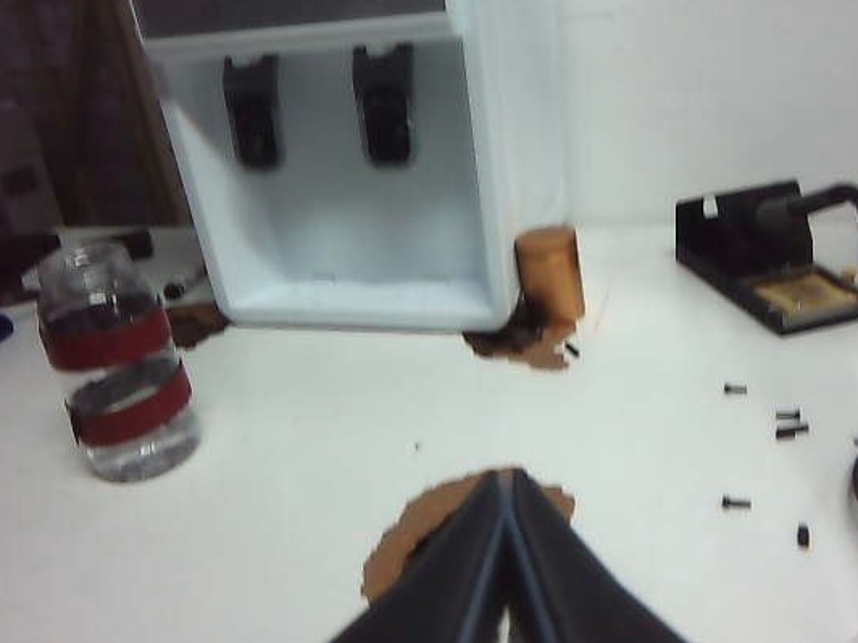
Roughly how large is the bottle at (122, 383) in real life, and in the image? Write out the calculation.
True span ≈ 13.6 cm
Endpoints: (77, 246), (153, 475)
Apparent span = √((153 - 77)² + (475 - 246)²) = 241 px
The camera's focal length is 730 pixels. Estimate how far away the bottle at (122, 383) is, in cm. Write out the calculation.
Distance from the camera = focal length × true span / apparent span = 730 × 13.6 / 241 = 41.2 cm
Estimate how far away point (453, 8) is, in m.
0.445
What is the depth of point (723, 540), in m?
0.349
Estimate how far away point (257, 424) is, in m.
0.472
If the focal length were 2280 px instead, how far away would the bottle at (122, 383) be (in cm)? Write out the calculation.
Distance from the camera = focal length × true span / apparent span = 2280 × 13.6 / 241 = 128.7 cm
